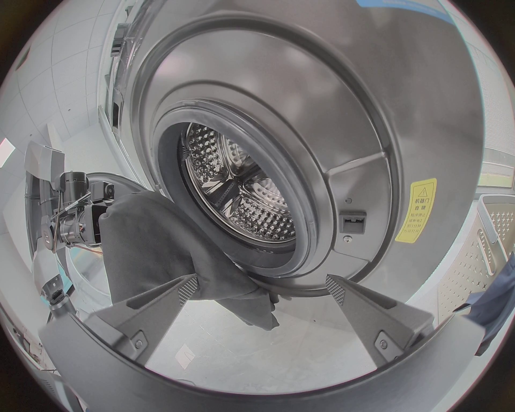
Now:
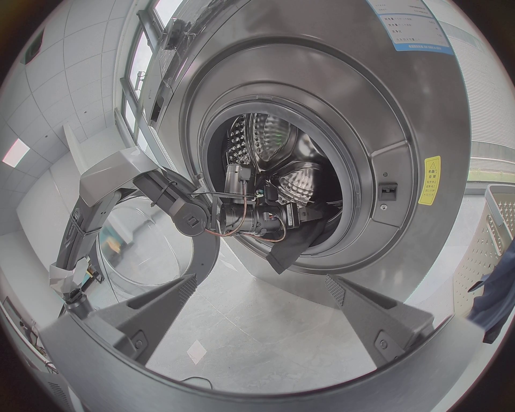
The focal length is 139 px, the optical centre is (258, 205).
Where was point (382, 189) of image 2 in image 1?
[345, 219]
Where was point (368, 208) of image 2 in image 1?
[328, 238]
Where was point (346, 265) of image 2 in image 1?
[311, 288]
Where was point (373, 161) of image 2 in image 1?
[331, 182]
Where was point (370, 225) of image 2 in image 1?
[332, 256]
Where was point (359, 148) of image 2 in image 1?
[310, 163]
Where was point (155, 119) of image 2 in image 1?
[116, 124]
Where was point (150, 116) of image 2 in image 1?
[112, 120]
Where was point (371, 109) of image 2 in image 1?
[325, 103]
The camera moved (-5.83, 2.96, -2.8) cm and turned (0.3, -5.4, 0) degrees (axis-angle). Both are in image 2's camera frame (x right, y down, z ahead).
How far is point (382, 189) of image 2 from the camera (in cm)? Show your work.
Same point in image 1: (345, 219)
Lens distortion: too large to triangulate
Depth by eye ≈ 12.4 cm
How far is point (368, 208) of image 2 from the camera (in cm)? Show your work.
Same point in image 1: (328, 238)
Lens distortion: too large to triangulate
Depth by eye ≈ 14.8 cm
